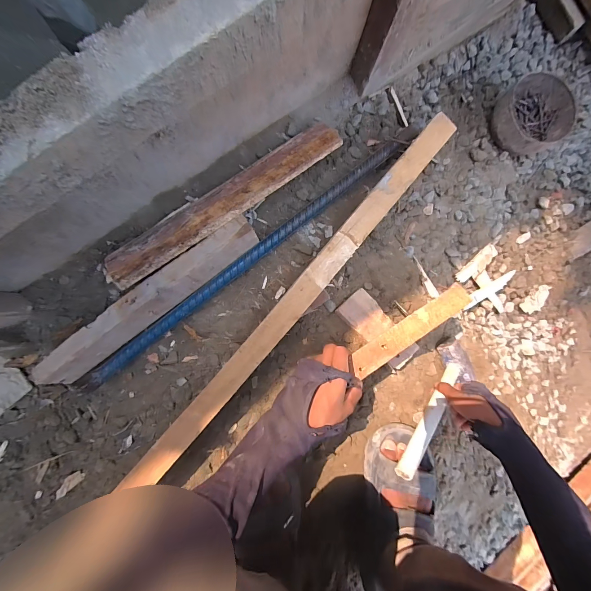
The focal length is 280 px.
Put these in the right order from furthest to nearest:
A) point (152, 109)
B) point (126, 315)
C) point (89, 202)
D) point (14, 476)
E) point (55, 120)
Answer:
point (14, 476) > point (126, 315) > point (89, 202) > point (152, 109) > point (55, 120)

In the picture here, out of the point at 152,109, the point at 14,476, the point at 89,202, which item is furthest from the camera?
the point at 14,476

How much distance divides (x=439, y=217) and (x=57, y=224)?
0.64 metres

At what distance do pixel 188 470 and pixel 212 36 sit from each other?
588 millimetres

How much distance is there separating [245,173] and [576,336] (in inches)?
37.20

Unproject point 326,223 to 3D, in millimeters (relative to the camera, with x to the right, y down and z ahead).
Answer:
(56, -129, 512)

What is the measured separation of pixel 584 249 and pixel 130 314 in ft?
3.21

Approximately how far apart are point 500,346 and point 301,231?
0.57 metres

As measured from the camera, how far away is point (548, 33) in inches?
25.02

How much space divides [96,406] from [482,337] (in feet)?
2.70

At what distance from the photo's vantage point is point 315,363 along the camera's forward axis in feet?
1.30

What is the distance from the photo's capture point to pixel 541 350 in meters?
0.75

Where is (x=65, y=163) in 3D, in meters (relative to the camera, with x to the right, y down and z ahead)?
(-0.197, -0.113, 0.243)

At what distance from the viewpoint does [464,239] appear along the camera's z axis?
0.60m

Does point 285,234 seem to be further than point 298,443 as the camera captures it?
Yes

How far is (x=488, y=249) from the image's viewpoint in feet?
2.00

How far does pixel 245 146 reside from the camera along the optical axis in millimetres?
483

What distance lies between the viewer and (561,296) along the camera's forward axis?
72.4 cm

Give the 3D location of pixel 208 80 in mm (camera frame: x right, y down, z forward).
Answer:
(-80, -198, 262)

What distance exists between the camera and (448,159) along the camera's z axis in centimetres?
58.6

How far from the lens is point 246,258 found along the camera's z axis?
1.595 ft

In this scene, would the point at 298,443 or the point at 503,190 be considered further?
the point at 503,190

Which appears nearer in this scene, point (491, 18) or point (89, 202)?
point (89, 202)
